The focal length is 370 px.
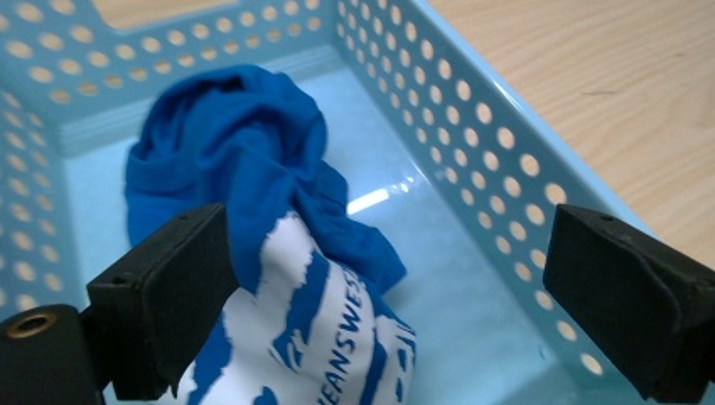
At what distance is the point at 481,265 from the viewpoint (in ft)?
0.640

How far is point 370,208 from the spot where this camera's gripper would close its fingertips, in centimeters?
9.8

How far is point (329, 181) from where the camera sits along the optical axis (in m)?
0.200

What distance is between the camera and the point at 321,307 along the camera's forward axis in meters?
0.122

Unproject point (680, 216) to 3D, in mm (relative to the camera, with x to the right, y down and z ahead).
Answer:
(193, 8, 217)

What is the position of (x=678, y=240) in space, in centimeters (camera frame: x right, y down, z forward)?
(18.5, 2.2, 20.9)

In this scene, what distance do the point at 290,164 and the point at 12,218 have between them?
0.398ft

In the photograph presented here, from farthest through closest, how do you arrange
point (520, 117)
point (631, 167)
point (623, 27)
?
point (623, 27), point (631, 167), point (520, 117)

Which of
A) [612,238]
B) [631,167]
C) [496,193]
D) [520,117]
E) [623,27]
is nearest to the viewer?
[612,238]

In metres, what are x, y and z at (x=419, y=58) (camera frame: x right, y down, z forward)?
(0.031, -0.074, 0.187)

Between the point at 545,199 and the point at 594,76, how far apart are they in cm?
19.3

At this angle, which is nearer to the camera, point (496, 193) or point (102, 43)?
point (496, 193)

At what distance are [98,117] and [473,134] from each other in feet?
0.759

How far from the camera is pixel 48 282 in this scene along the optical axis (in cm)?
16.0

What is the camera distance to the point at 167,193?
7.21 inches

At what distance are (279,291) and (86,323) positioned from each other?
0.070 metres

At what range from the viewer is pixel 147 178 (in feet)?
0.597

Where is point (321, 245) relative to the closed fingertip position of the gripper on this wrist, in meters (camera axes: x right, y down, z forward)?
(-0.024, 0.010, 0.036)

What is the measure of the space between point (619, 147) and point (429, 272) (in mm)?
162

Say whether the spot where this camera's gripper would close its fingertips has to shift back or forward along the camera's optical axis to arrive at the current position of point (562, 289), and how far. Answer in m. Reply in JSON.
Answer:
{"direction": "back", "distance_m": 0.024}

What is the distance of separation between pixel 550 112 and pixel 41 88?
1.050 ft

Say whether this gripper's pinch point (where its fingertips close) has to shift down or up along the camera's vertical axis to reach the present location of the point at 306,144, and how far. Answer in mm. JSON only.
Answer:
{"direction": "up", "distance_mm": 32}

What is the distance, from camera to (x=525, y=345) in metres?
0.176

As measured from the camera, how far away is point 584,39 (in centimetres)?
29.7

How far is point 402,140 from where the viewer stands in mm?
233

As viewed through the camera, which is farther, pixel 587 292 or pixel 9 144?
pixel 9 144

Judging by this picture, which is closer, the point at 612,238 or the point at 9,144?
the point at 612,238
